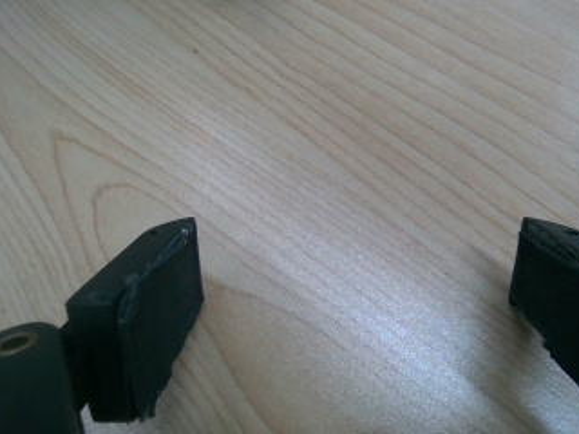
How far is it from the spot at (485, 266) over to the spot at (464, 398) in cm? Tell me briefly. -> Roughly 3.5 centimetres.
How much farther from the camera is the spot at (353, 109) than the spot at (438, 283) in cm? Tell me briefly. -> The gap is 3.1 centimetres.
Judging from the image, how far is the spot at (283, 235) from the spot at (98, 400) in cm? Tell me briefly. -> It comes to 6.0 centimetres.
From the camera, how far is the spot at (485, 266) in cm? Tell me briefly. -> Roughly 10.2 centimetres from the viewpoint.
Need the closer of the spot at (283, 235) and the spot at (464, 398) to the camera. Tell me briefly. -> The nearer one is the spot at (464, 398).
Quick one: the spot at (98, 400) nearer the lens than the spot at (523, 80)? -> yes
